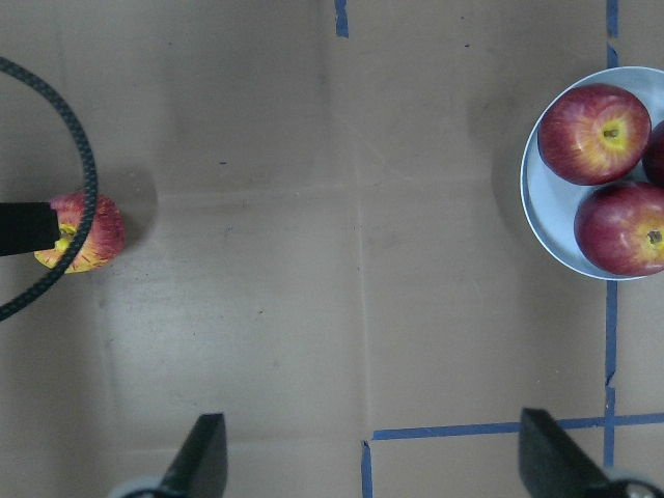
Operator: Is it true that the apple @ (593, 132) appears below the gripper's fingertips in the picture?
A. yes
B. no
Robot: B
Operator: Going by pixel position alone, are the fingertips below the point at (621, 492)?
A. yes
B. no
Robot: B
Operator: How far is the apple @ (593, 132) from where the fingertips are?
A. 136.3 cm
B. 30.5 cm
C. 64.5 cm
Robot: B
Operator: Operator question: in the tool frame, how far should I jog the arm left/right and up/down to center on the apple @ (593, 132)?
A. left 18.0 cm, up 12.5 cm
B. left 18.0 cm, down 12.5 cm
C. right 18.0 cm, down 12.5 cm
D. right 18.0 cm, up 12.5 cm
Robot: D
